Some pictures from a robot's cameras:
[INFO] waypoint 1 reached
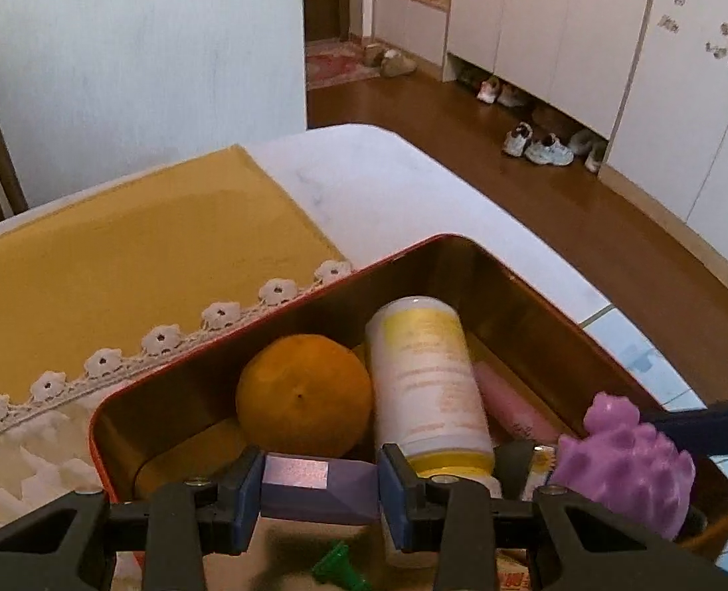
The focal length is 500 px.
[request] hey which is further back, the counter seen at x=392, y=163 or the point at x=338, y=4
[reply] the point at x=338, y=4
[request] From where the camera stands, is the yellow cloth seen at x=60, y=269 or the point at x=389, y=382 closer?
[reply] the point at x=389, y=382
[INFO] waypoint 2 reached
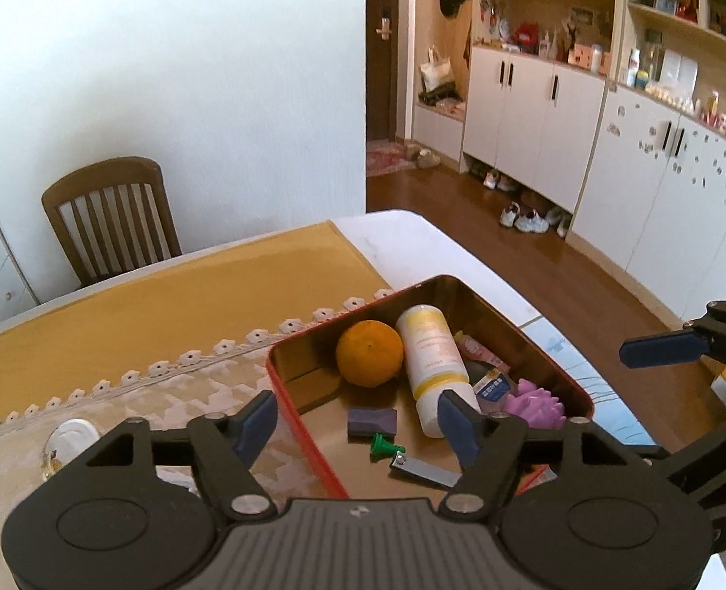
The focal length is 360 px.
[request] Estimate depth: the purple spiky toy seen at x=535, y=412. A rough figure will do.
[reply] 22 cm
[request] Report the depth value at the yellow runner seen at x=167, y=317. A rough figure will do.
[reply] 37 cm
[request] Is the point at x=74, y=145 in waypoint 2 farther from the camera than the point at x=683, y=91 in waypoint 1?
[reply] no
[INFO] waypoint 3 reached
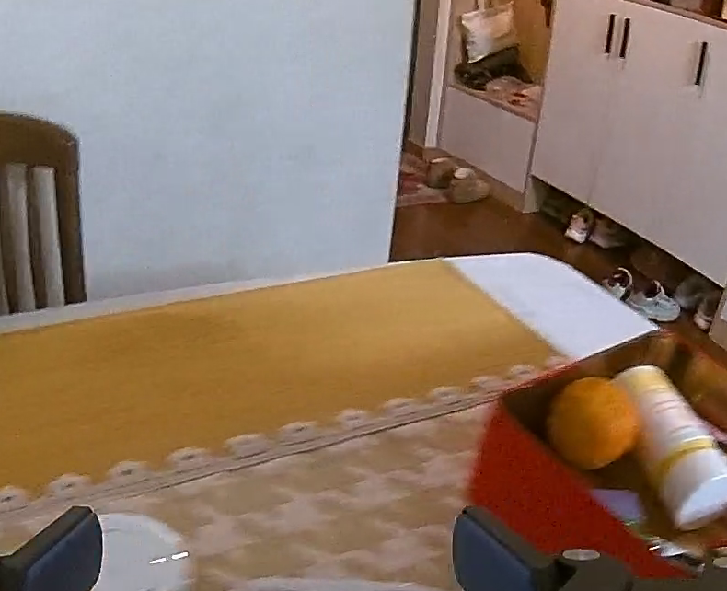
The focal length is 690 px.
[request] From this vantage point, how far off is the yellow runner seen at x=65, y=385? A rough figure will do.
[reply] 42 cm
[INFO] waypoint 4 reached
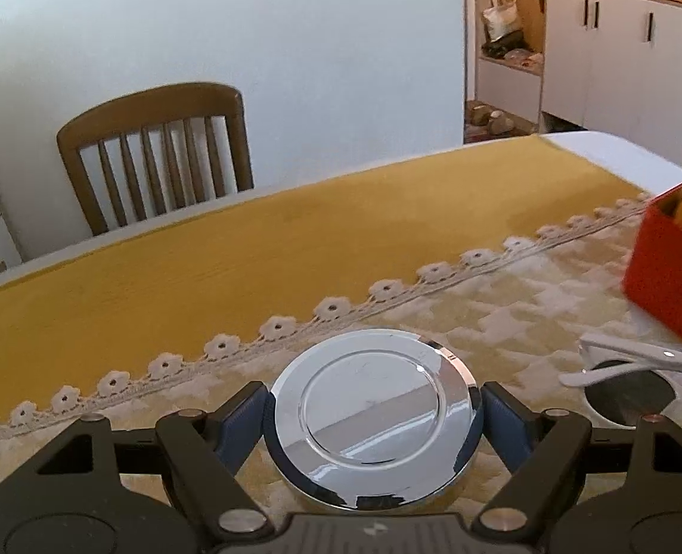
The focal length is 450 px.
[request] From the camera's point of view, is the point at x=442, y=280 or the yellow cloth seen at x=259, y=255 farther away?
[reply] the yellow cloth seen at x=259, y=255
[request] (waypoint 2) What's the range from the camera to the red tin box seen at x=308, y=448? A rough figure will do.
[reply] 22 cm
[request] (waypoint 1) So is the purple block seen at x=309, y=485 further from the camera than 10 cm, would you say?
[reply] yes
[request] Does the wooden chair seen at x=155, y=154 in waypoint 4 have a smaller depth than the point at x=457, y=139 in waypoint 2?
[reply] yes
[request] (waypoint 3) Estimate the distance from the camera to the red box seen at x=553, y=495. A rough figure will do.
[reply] 32 cm
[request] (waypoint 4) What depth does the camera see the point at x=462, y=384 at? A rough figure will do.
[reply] 14 cm
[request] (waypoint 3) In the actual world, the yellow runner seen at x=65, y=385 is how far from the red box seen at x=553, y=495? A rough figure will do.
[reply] 31 cm
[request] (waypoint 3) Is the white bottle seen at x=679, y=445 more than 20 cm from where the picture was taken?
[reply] yes
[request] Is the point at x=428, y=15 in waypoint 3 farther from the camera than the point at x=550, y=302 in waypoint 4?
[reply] yes
